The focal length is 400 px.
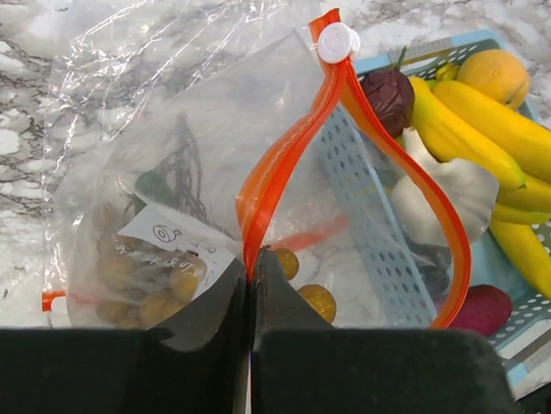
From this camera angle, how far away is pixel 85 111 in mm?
334

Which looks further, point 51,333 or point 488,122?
point 488,122

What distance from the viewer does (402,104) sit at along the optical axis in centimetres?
31.8

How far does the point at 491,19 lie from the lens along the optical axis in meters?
0.53

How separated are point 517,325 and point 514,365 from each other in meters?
0.07

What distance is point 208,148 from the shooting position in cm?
36.2

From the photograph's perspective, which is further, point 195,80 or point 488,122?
point 195,80

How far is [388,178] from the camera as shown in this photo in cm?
32.1

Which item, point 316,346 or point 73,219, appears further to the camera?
point 73,219

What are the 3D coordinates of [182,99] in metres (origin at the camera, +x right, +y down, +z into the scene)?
(-0.084, -0.098, 0.363)

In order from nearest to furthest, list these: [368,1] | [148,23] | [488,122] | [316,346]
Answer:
1. [316,346]
2. [488,122]
3. [148,23]
4. [368,1]

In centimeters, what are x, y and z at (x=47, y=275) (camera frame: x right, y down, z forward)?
(-17.4, 5.2, 30.2)

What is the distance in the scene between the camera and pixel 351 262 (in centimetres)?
38.9

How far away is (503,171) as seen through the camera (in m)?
0.31

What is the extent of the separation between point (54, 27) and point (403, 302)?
0.38 meters

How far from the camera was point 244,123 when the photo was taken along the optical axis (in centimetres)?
37.6

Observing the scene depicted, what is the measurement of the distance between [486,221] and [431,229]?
0.128 ft

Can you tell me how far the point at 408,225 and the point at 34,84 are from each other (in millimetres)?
324

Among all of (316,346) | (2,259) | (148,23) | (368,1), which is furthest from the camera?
(368,1)

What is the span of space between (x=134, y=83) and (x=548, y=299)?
1.496 feet

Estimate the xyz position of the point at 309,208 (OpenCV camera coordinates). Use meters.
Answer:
(0.032, 0.001, 0.381)

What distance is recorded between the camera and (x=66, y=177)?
0.32 meters

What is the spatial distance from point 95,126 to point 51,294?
13.9cm
